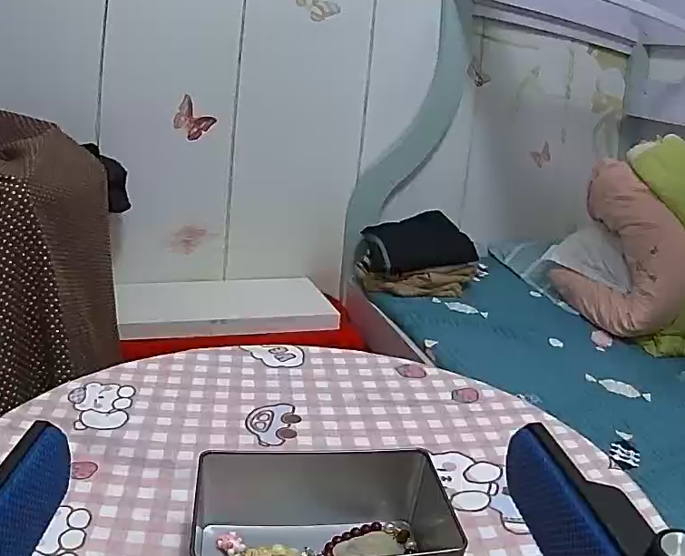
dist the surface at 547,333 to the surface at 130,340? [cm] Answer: approx. 110cm
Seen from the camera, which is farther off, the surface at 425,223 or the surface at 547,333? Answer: the surface at 425,223
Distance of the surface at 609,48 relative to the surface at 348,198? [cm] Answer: approx. 122cm
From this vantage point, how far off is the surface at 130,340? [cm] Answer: approx. 137cm
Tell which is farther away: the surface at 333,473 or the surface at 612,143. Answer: the surface at 612,143
